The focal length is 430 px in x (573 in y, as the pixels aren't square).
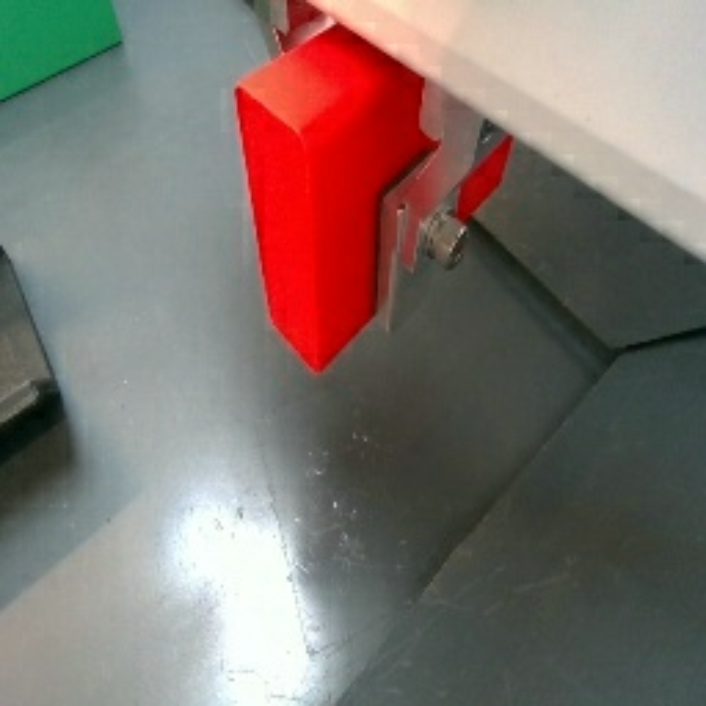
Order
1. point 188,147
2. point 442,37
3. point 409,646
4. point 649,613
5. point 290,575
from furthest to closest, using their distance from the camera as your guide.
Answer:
point 188,147
point 290,575
point 409,646
point 649,613
point 442,37

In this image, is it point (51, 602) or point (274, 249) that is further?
point (51, 602)

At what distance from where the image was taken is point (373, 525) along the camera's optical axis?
168 millimetres

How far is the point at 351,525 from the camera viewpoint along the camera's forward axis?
0.168 meters

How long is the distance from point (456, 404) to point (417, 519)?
0.147ft

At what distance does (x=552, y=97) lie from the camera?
6.6cm

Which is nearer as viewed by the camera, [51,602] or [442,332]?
[51,602]

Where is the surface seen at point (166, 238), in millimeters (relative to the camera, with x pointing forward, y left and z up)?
(231, 96, 46)

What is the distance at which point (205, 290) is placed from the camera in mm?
216

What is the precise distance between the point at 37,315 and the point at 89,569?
0.341 feet

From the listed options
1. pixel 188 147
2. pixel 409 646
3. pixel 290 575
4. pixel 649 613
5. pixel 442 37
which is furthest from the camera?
pixel 188 147

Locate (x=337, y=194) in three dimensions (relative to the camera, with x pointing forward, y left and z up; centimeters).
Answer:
(10.3, 0.2, 2.9)

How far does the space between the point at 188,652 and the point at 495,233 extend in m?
0.198

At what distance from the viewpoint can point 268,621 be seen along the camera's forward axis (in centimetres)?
15.2

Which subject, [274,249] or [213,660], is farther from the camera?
[213,660]

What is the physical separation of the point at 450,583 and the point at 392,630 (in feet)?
0.082

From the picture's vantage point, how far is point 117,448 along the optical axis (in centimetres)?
17.9

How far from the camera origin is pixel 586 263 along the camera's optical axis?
7.89 inches

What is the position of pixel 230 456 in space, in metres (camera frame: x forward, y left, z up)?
(0.179, 0.048, -0.032)

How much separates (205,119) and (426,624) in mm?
255

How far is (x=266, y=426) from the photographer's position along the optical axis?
18.5 centimetres

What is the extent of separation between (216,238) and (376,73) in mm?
154

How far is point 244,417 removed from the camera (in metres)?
0.187
